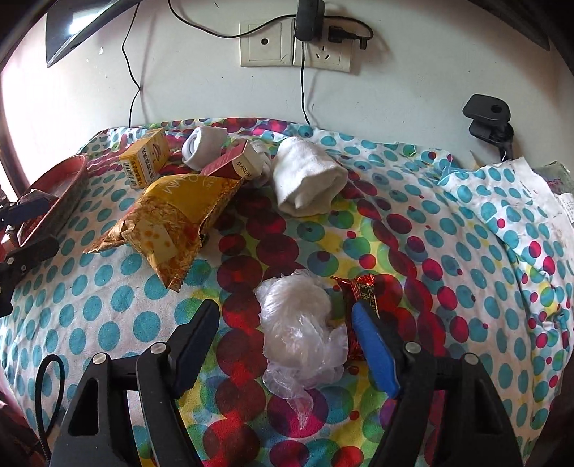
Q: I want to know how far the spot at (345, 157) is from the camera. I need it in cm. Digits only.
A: 29.3
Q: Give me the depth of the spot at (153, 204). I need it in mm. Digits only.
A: 148
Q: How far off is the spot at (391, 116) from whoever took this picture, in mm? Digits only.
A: 291
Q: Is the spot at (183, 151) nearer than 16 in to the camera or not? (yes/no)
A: Yes
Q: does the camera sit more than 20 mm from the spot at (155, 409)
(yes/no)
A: Yes
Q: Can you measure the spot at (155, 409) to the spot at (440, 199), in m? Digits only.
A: 0.319
